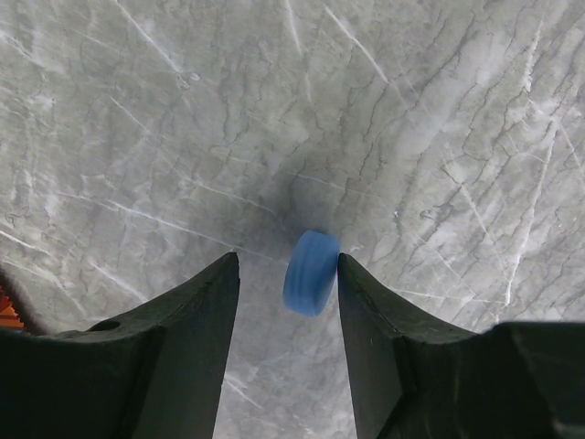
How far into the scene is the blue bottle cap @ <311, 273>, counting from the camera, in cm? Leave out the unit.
13.8
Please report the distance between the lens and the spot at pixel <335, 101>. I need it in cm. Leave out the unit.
12.5
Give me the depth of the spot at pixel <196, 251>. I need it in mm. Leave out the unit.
156
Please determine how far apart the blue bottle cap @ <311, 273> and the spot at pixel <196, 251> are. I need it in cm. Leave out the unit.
5.3
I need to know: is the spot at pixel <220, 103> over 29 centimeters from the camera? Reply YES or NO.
NO
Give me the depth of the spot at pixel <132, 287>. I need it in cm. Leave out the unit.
16.5
